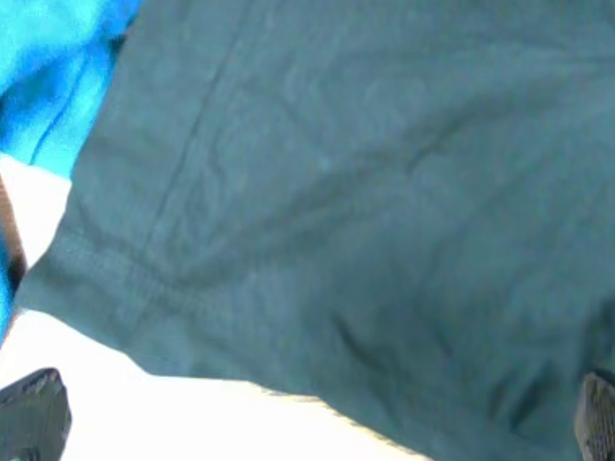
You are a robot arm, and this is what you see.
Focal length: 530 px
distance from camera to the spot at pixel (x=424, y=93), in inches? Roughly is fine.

11 inches

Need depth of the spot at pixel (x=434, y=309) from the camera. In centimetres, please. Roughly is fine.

29 centimetres

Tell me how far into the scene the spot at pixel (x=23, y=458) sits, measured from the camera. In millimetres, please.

85 millimetres

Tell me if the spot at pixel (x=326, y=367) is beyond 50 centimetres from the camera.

no

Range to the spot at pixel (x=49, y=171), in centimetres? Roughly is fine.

25 centimetres

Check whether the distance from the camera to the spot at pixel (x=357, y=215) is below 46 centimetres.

yes

